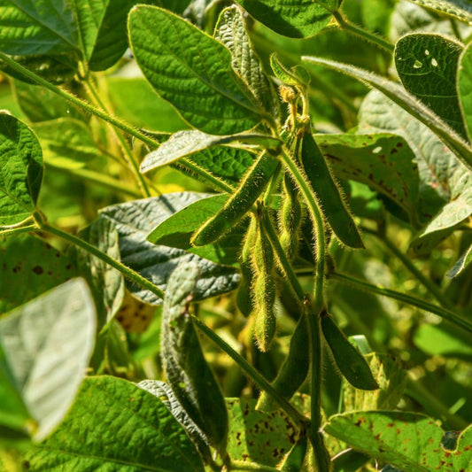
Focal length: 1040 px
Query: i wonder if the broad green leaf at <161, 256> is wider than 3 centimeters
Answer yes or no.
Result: Yes.
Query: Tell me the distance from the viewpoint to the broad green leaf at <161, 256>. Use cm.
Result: ~43.4 centimeters.
